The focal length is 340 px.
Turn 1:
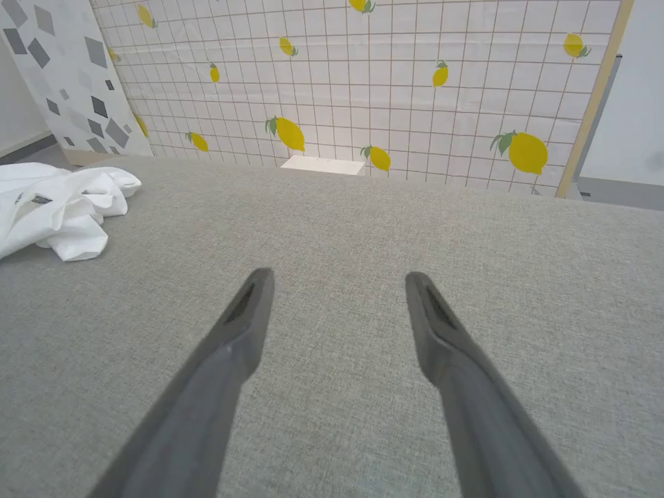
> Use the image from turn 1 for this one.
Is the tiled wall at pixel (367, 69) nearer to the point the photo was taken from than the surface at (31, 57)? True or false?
true
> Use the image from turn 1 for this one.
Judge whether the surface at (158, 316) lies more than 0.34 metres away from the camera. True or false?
false
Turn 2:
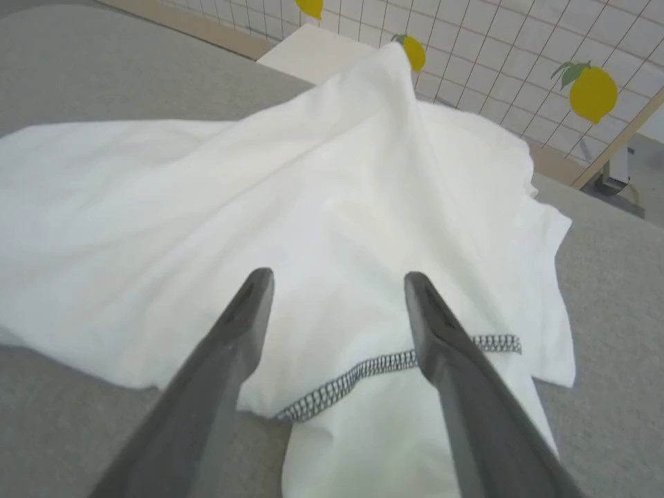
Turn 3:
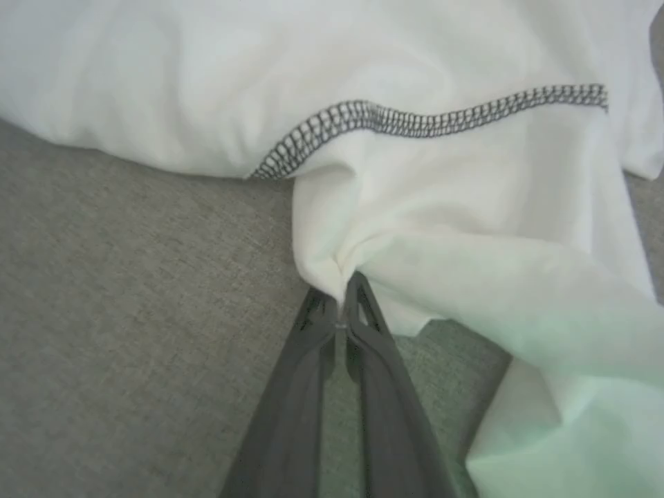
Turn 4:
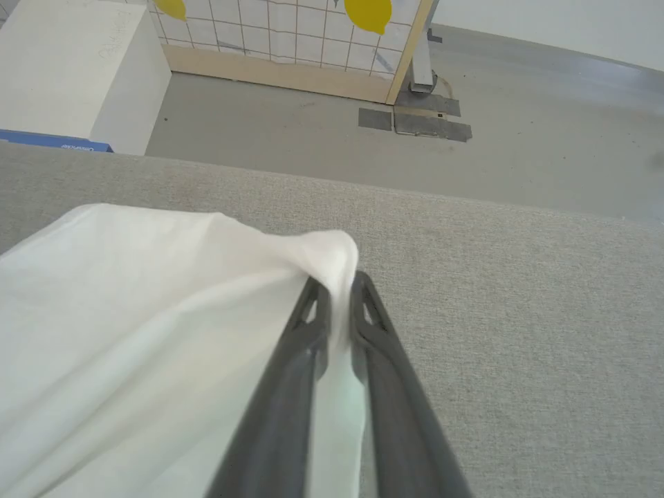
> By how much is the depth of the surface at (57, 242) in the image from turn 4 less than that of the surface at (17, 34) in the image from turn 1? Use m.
0.904 metres
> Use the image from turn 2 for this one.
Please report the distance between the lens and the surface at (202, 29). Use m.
approx. 0.921 metres
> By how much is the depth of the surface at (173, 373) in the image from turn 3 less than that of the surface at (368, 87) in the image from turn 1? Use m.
0.698 metres
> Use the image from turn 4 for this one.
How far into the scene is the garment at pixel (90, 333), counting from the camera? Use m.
approx. 0.173 metres
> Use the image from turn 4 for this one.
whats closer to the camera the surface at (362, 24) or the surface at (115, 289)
the surface at (115, 289)
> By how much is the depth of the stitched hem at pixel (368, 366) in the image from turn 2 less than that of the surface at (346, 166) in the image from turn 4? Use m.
0.534 metres
